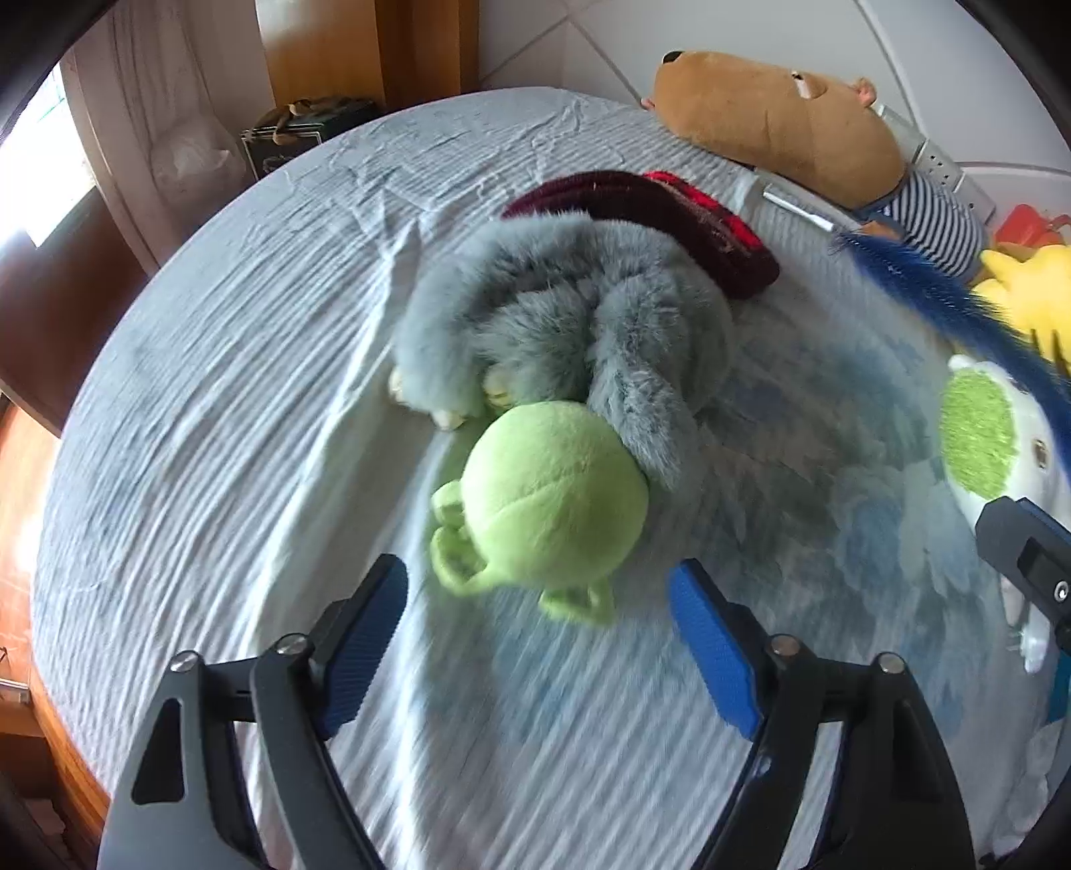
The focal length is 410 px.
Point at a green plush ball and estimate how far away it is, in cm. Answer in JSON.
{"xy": [549, 508], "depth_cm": 12.4}
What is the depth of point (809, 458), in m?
0.19
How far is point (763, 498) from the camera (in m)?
0.18
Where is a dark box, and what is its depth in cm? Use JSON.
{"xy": [301, 134], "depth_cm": 42.0}
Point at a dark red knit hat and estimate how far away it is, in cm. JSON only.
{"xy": [669, 214], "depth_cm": 18.0}
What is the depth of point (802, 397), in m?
0.21
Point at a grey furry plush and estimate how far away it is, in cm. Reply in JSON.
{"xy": [569, 328], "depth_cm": 14.2}
